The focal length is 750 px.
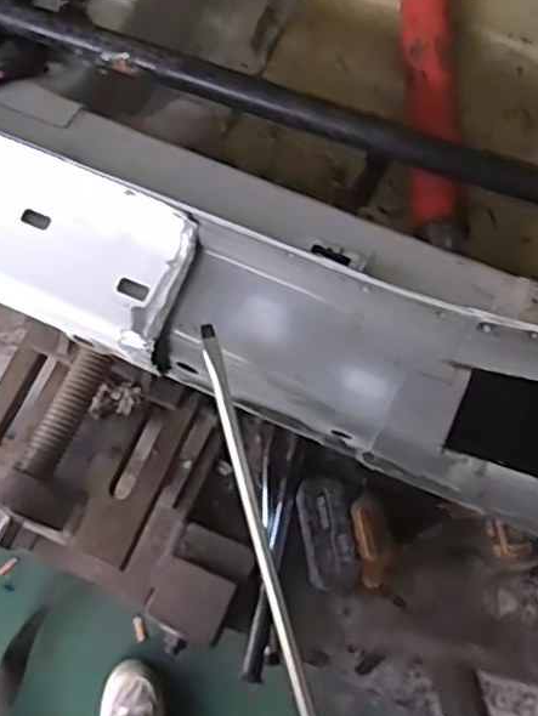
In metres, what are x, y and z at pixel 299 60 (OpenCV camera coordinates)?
(0.027, -0.266, 0.670)

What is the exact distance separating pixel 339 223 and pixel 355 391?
110mm

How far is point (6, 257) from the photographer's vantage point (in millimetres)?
481

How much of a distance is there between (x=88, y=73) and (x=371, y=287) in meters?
0.277

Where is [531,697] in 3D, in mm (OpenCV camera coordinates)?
(281, 363, 810)

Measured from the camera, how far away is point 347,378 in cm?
44.7

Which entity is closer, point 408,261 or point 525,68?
point 408,261

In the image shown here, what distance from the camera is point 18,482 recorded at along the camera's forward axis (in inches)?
22.22

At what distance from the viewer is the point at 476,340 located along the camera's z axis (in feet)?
1.441

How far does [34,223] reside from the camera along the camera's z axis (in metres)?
0.478

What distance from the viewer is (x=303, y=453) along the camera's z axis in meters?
0.864

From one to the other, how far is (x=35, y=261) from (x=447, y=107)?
0.338m

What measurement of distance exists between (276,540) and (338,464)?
0.116 meters

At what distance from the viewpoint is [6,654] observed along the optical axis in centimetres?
129.6

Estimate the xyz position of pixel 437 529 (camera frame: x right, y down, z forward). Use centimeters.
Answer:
(18.4, 18.7, 82.4)

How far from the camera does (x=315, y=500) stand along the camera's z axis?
79.7cm

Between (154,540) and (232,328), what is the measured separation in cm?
45.4

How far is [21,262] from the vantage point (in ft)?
1.571

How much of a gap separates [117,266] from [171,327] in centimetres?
5.1
